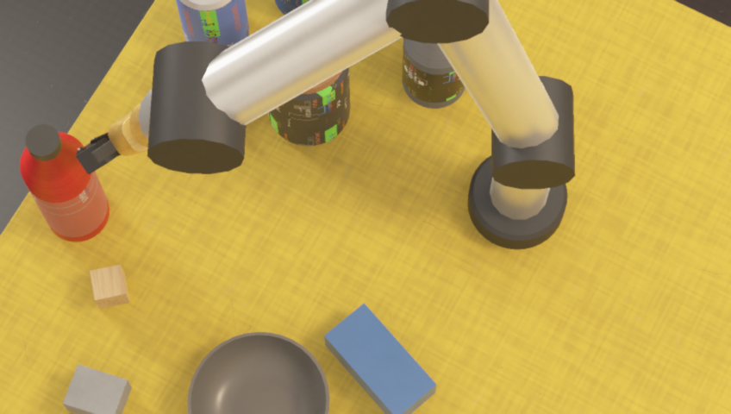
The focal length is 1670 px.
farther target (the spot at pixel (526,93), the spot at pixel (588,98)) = spot at pixel (588,98)
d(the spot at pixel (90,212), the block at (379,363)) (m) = 0.31
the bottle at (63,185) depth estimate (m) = 1.49
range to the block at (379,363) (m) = 1.55
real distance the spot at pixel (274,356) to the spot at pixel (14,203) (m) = 1.01
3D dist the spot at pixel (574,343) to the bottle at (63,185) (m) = 0.50
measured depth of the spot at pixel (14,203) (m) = 2.47
